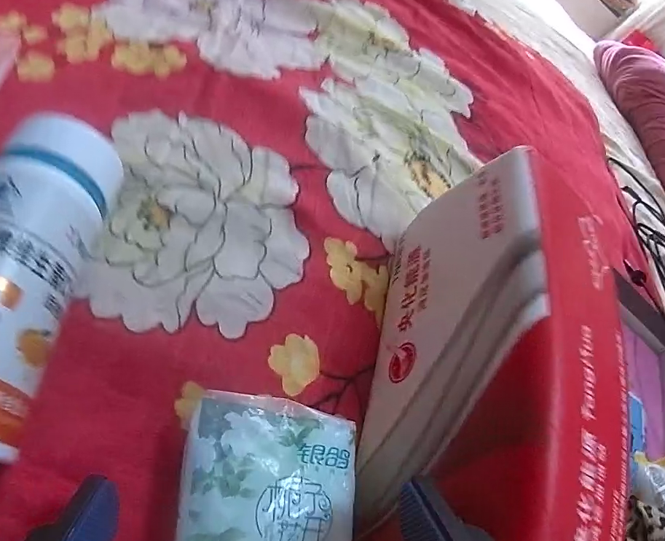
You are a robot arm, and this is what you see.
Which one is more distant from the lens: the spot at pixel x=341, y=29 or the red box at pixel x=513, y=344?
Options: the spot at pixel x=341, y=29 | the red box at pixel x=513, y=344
the spot at pixel x=341, y=29
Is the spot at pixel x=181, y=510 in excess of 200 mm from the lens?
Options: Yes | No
No
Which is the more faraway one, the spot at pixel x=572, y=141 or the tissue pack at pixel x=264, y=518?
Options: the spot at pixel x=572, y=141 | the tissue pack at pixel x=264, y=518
the spot at pixel x=572, y=141
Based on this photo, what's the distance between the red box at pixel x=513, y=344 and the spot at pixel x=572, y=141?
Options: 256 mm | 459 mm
459 mm
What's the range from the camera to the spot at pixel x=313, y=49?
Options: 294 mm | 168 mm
294 mm
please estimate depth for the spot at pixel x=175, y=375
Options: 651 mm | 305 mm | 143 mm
143 mm
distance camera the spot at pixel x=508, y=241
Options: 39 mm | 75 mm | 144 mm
144 mm
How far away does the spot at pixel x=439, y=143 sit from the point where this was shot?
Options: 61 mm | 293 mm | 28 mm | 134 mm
293 mm
